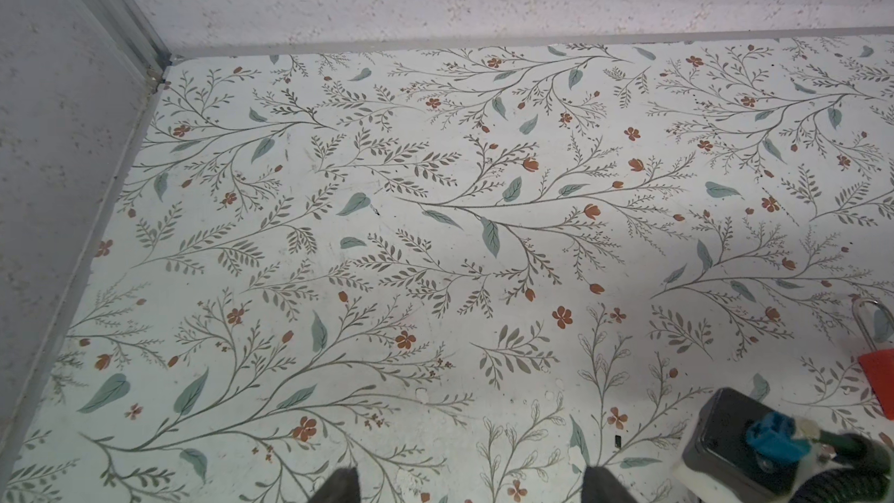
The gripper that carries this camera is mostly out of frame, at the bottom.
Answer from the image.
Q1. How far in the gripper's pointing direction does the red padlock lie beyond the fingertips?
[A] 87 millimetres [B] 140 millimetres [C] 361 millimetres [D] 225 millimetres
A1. B

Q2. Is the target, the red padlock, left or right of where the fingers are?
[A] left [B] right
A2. B

